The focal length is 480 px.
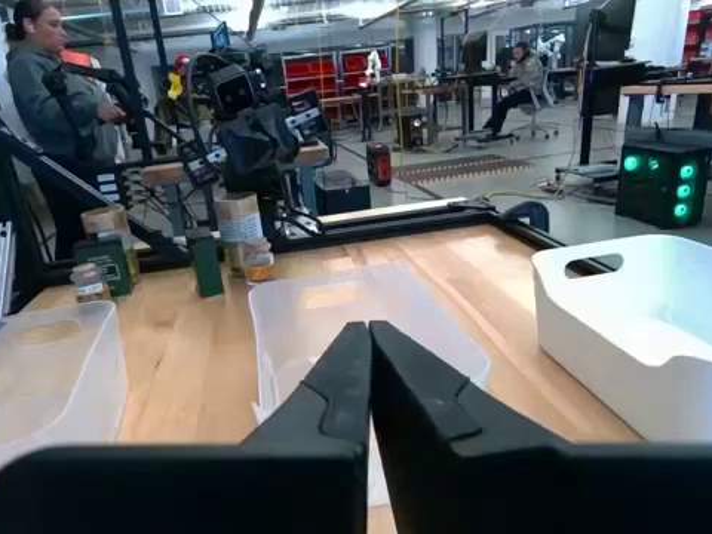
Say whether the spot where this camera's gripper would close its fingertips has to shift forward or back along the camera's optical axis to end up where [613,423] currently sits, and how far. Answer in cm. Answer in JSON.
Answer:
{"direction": "forward", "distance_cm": 23.1}

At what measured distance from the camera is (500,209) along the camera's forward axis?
0.808 meters

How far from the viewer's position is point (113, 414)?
1.195ft

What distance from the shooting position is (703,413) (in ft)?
0.956

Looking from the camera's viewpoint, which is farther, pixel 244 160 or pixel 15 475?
pixel 244 160

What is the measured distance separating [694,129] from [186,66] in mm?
3432

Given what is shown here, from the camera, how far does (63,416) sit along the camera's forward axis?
27.0 centimetres

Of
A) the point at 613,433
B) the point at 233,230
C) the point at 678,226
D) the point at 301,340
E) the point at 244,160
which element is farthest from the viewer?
the point at 678,226

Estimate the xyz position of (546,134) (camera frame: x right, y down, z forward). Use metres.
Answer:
(1.966, -1.380, 5.161)

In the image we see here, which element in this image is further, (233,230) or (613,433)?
(233,230)

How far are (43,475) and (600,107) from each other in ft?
13.918

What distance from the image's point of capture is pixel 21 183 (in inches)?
27.23

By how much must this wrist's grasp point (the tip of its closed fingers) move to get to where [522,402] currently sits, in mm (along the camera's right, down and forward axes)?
(122, 82, 258)

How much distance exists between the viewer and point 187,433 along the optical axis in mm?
359

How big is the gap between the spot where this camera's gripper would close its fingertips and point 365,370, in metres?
0.030

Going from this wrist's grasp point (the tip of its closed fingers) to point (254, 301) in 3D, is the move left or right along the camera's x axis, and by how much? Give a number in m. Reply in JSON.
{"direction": "left", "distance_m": 0.091}

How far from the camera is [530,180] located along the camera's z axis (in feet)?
12.553

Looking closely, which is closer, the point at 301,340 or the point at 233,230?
the point at 301,340

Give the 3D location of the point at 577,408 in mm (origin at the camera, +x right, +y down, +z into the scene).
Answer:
(158, 102, 358)

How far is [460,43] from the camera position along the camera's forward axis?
4.775 m

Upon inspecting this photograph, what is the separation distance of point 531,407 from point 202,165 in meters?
0.421

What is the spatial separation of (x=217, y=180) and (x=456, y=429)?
1.777 ft

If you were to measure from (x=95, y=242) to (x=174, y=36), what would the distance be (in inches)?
119.98

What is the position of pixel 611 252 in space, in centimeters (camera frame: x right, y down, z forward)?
(23.0, -1.3, 45.4)

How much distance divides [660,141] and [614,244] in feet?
11.194

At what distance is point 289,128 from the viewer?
580mm

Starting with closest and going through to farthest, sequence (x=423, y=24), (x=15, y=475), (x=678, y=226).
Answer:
(x=15, y=475) < (x=678, y=226) < (x=423, y=24)
